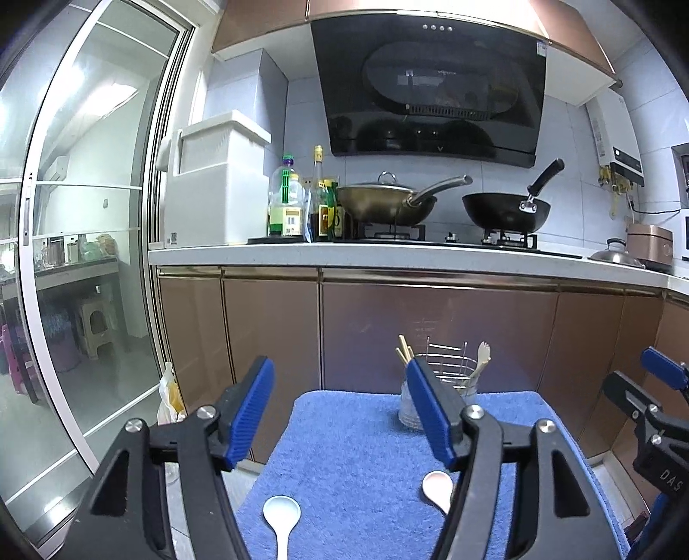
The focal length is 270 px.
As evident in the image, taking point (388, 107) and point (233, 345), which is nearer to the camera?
point (233, 345)

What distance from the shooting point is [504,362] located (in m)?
0.512

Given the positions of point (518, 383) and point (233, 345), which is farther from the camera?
point (233, 345)

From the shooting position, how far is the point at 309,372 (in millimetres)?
610

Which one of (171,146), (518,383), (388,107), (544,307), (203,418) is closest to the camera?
(203,418)

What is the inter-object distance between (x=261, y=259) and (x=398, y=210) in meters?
0.405

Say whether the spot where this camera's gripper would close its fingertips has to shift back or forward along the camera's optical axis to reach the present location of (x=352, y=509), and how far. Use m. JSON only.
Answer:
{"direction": "forward", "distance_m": 0.144}

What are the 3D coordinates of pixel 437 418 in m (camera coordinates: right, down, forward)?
(0.032, 0.043, 0.076)

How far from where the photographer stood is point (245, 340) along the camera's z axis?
630 millimetres

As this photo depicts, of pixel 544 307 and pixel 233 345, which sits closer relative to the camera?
pixel 544 307

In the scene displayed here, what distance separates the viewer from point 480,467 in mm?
51

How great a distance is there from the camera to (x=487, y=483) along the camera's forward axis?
0.045m

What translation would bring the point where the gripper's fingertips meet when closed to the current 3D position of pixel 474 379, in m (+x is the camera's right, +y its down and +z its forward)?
(0.225, 0.115, 0.257)

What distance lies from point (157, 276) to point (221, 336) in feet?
0.961

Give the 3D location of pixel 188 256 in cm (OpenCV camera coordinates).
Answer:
(-40.3, -8.7, 61.2)

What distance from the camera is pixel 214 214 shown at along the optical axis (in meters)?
0.583

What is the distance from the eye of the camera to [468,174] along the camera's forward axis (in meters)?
0.936

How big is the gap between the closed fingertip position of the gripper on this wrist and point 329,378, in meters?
0.504

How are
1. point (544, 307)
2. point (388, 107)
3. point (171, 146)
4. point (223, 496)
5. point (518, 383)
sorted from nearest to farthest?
1. point (223, 496)
2. point (544, 307)
3. point (518, 383)
4. point (171, 146)
5. point (388, 107)

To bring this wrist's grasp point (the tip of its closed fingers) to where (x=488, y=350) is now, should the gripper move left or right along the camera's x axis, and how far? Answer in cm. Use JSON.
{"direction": "right", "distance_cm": 23.0}

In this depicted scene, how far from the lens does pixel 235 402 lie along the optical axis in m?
0.082

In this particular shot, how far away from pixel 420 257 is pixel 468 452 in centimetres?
46.9

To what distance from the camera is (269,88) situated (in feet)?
2.706

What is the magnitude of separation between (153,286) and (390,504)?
1016 mm

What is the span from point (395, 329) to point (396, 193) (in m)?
0.366

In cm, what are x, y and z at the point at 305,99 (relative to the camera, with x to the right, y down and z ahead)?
(-16.9, -89.5, 99.8)

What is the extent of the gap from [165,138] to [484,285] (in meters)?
0.969
